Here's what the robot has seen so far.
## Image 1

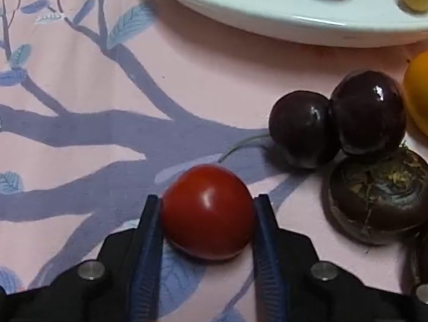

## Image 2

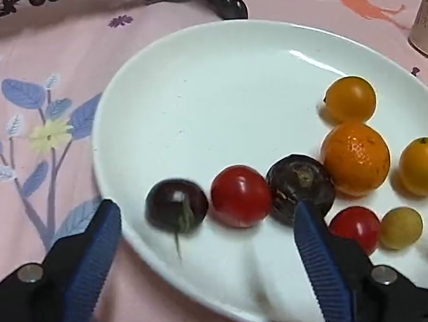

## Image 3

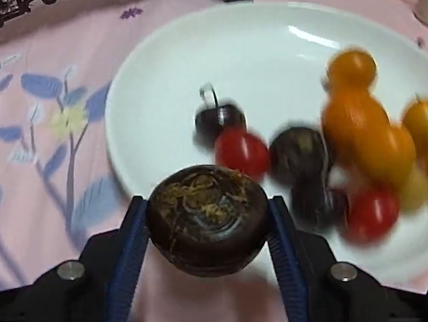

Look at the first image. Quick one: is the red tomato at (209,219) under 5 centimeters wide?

Yep.

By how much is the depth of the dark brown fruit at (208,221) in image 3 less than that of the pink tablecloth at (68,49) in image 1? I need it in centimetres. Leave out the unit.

10.2

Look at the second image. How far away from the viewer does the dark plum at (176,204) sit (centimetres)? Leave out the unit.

16.4

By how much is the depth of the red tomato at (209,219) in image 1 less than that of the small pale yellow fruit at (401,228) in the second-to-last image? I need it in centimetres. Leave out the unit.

6.0

